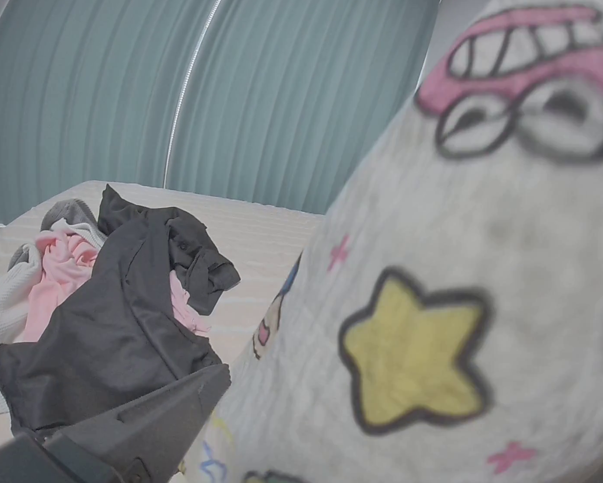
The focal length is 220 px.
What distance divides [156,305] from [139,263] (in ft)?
0.182

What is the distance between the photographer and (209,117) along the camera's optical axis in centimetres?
122.7

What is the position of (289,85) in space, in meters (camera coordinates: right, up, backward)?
(-0.102, 1.010, -1.314)

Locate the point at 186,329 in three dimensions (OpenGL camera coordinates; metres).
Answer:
(-0.148, -0.107, -0.261)

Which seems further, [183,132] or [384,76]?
[384,76]

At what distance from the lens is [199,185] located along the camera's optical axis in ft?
4.434

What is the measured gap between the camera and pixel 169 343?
21.6cm

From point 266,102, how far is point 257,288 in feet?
4.295

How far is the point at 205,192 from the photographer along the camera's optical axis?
4.537ft

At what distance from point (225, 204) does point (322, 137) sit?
0.910m

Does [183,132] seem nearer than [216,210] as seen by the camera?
No

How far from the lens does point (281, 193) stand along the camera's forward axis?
159.2cm

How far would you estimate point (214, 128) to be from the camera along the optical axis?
126.3 centimetres

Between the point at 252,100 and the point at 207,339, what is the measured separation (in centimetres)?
142.5

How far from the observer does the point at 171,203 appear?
0.854 m

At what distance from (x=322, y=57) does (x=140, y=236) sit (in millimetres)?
1643

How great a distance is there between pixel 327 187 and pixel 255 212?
849mm

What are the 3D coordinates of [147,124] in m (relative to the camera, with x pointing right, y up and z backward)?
(-0.891, 0.665, -1.098)

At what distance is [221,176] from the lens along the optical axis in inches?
54.65

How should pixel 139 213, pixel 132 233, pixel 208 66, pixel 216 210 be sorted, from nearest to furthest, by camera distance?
pixel 132 233 < pixel 139 213 < pixel 216 210 < pixel 208 66

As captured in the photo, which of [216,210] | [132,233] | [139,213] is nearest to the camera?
[132,233]

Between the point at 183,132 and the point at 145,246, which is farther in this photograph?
the point at 183,132

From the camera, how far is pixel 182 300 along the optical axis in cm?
30.9
